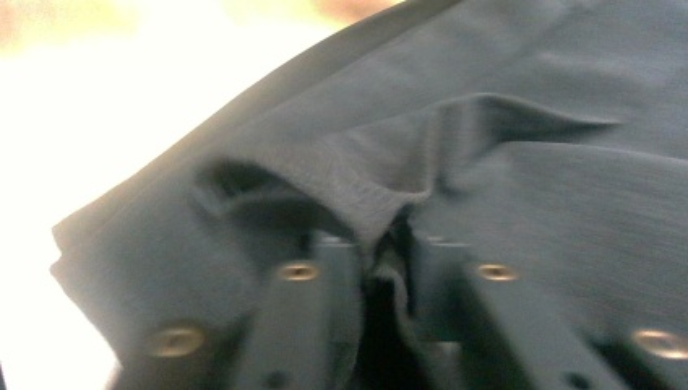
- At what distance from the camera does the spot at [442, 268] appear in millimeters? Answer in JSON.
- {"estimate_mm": 74}
